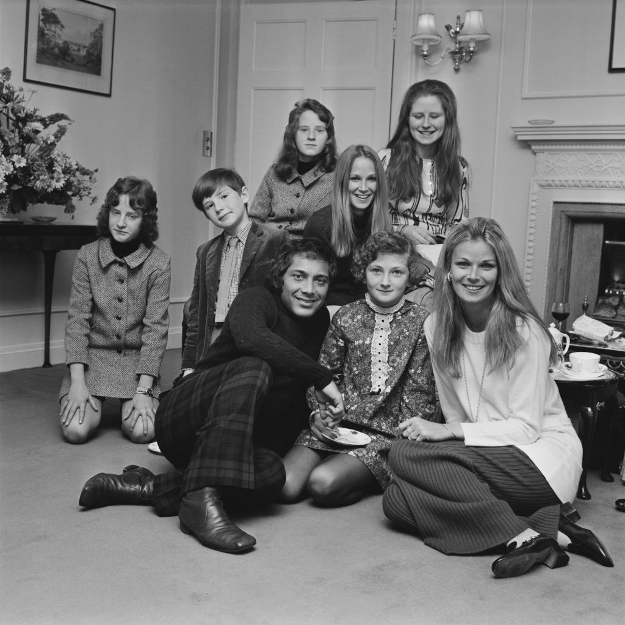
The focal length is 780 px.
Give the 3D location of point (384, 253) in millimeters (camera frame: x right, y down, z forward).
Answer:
(237, -195, 2566)

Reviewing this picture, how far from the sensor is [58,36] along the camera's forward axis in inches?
177

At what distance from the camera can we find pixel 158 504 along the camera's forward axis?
89.8 inches

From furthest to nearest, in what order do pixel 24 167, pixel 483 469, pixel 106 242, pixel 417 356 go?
pixel 24 167, pixel 106 242, pixel 417 356, pixel 483 469

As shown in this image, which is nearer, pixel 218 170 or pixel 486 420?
pixel 486 420

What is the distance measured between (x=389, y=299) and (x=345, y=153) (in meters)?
0.69

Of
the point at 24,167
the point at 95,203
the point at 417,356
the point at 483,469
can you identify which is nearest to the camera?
the point at 483,469

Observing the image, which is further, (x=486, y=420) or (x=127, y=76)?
(x=127, y=76)

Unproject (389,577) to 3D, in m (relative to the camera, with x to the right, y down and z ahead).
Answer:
(0.19, 0.65, 1.92)

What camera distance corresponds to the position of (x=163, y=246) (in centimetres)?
536

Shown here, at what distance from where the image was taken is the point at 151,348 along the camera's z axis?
10.4ft

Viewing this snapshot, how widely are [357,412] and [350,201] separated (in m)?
0.84

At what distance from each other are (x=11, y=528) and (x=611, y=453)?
2.11 metres

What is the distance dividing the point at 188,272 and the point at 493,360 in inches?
146

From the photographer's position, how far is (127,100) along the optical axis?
501 cm

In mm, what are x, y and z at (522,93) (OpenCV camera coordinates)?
(1306, -1362, 4848)

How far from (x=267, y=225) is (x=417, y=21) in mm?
2549

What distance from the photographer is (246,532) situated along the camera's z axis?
2164 mm

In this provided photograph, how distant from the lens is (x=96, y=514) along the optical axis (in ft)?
7.48

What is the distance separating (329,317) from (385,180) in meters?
0.61

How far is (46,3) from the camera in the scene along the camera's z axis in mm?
4379

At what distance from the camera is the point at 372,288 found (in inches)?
102

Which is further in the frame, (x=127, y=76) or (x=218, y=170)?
(x=127, y=76)
